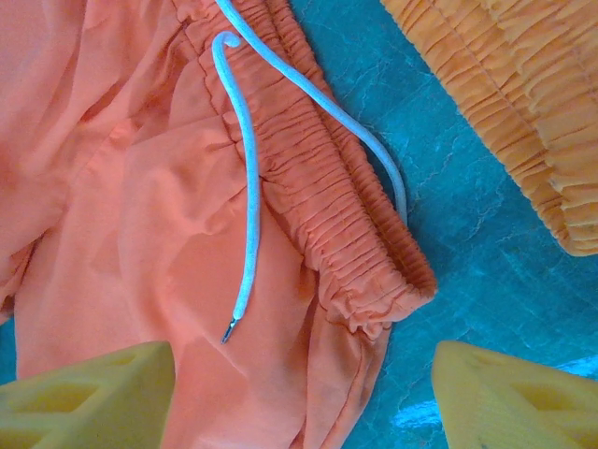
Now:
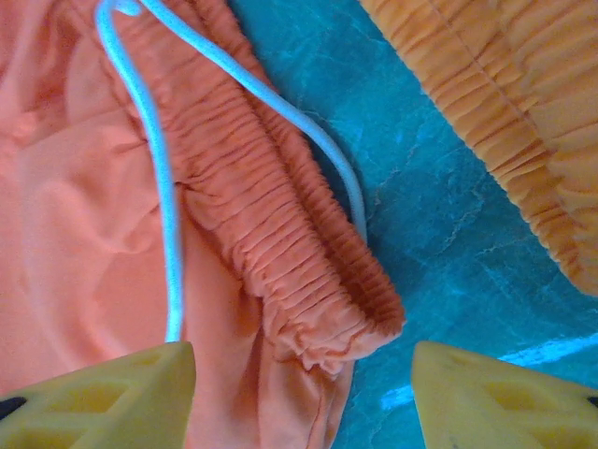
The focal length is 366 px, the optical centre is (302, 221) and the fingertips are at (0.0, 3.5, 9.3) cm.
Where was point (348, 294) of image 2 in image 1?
[393, 263]
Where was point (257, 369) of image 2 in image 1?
[309, 330]
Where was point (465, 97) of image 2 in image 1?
[492, 116]
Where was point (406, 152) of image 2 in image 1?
[443, 158]
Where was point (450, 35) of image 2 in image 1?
[481, 71]
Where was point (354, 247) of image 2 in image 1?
[398, 230]
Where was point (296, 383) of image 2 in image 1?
[342, 342]
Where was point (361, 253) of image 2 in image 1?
[403, 235]
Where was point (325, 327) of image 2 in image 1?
[372, 290]
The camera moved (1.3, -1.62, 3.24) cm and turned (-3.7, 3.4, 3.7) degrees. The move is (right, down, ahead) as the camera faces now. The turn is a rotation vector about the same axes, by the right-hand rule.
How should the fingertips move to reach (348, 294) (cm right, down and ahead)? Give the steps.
Same point in image 1: (393, 263)
Lens distortion: small
With the camera's turn undone = (393, 263) rotated by (3.7, -3.4, -3.7) degrees = (372, 234)
Shift in y = 234 - 294 = -60 px
Pixels from centre = 234 - 221 = 13 px
Depth = (focal length · move down - pixels from centre · move ahead) / shift = (366 · (-1.62) - 13 · 3.24) / (-60) = (-592.92 - 42.12) / (-60) = -635.04 / (-60) = 10.6 cm
Right of the camera = (x - centre x) · depth / focal length = (348 - 302) · 10.6 / 366 = 1.3 cm
Down from the camera = (y - centre y) · depth / focal length = (294 - 221) · 10.6 / 366 = 2.1 cm
From the fingertips = (right, down, depth) - fingertips = (1.3, 2.1, 10.6) - (0.0, 3.5, 9.3) = (1.3, -1.4, 1.3) cm
Between the fingers? no
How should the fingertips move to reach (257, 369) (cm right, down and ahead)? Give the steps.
Same point in image 1: (309, 330)
Lens distortion: small
With the camera's turn undone = (309, 330) rotated by (3.7, -3.4, -3.7) degrees = (293, 305)
Shift in y = 305 - 369 = -64 px
Pixels from centre = 305 - 221 = 84 px
Depth = (focal length · move down - pixels from centre · move ahead) / shift = (366 · (-1.62) - 84 · 3.24) / (-64) = (-592.92 - 272.16) / (-64) = -865.08 / (-64) = 13.5 cm
Right of the camera = (x - centre x) · depth / focal length = (257 - 302) · 13.5 / 366 = -1.7 cm
Down from the camera = (y - centre y) · depth / focal length = (369 - 221) · 13.5 / 366 = 5.5 cm
From the fingertips = (right, down, depth) - fingertips = (-1.7, 5.5, 13.5) - (0.0, 3.5, 9.3) = (-1.7, 2.0, 4.2) cm
Between the fingers? no
